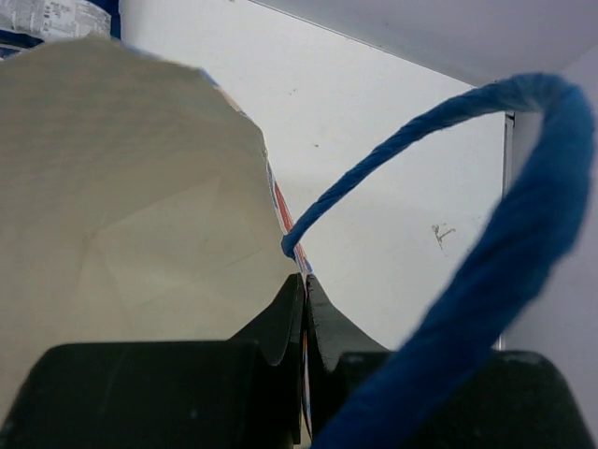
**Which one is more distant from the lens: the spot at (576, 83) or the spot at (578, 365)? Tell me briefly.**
The spot at (576, 83) is the farther one.

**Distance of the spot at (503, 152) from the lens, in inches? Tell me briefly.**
22.3 in from the camera.

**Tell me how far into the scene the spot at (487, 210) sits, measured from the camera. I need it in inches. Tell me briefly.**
It's 20.5 in away.

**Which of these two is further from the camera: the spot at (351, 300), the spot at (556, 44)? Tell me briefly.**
Probably the spot at (556, 44).

